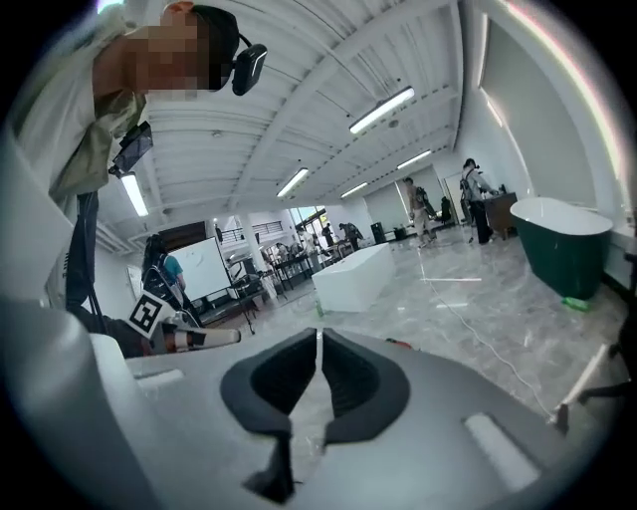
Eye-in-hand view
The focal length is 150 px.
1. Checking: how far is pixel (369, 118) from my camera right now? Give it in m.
1.80 m.
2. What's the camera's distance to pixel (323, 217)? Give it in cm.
502 cm.
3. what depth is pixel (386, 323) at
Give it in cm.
135 cm.
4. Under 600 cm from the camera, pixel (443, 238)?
Yes.
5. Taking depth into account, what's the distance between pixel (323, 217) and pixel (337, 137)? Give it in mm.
2661 mm.
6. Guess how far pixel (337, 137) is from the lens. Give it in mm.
2632 mm.
